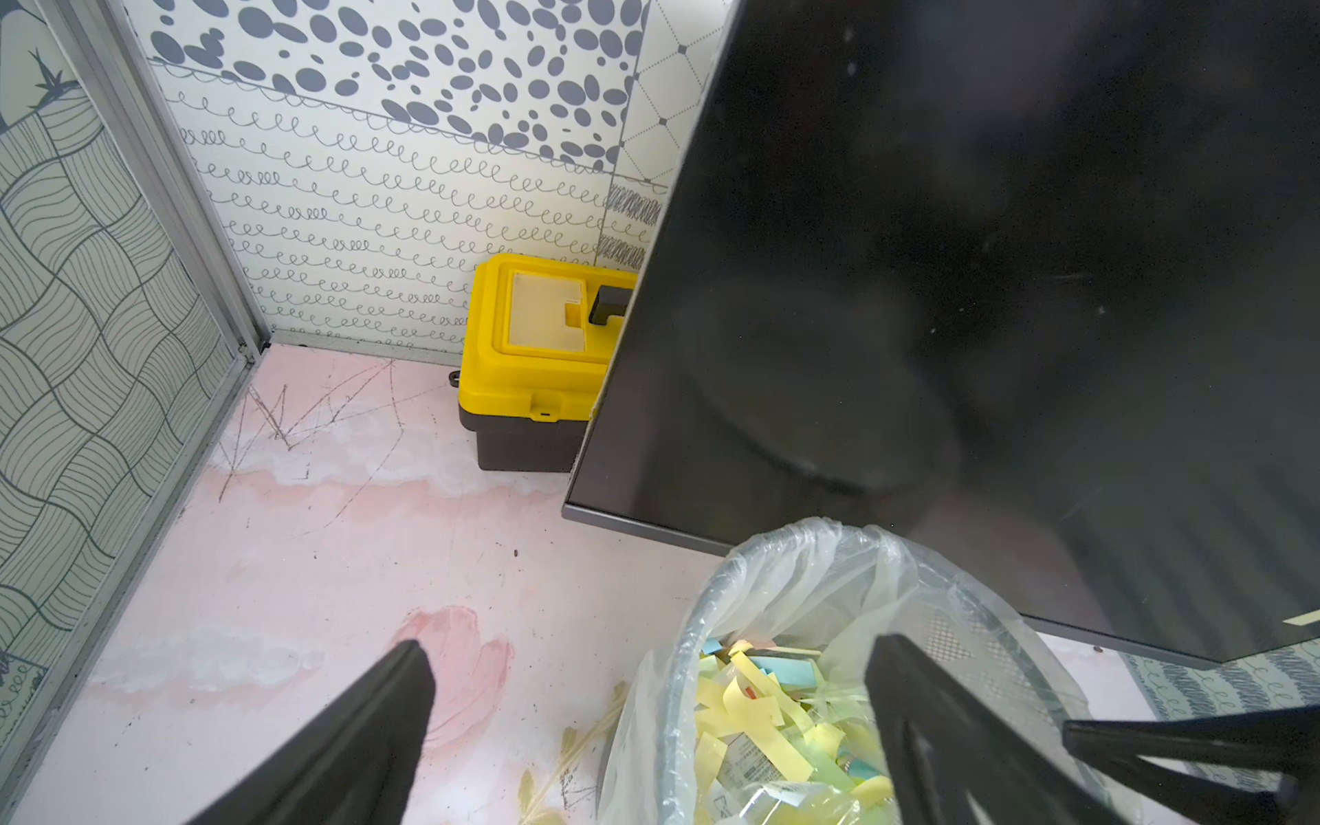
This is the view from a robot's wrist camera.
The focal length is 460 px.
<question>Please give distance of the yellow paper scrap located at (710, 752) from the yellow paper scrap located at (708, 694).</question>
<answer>1.5 inches</answer>
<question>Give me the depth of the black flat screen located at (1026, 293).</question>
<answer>7.2 inches</answer>
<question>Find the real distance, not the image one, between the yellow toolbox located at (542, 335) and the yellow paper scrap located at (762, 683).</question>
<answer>13.0 inches</answer>
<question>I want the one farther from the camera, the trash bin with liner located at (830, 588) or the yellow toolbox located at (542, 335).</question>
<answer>the yellow toolbox</answer>
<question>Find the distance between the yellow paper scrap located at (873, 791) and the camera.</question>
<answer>12.2 inches</answer>
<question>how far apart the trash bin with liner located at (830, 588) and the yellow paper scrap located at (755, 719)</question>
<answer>4.6 inches</answer>
